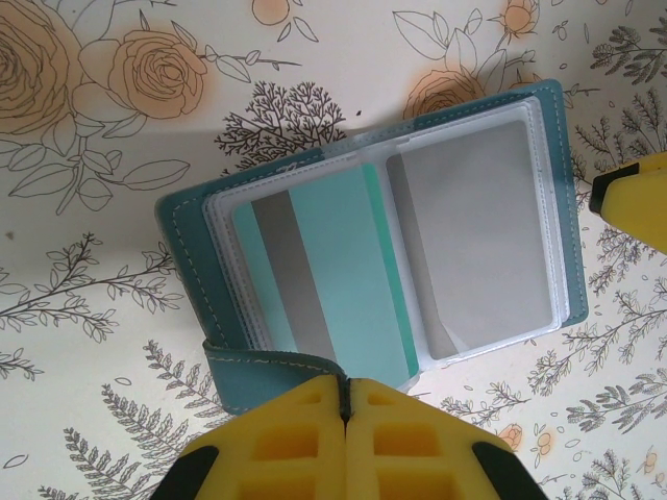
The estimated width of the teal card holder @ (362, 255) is 3.7 inches.
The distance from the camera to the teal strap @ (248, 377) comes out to 4.7 inches.
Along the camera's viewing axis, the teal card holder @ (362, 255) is 5.5 inches out.
